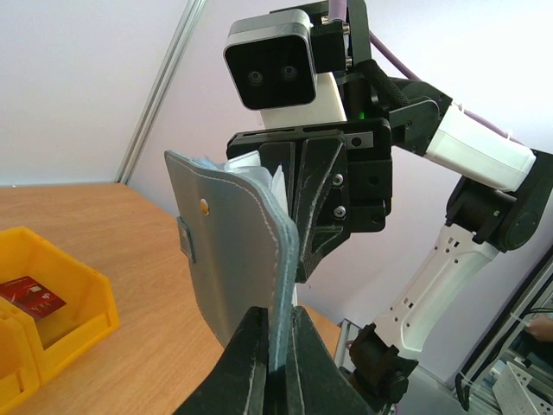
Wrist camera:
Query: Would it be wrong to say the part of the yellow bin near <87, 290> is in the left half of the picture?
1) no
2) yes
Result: 1
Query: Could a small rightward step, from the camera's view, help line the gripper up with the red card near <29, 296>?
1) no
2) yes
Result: 1
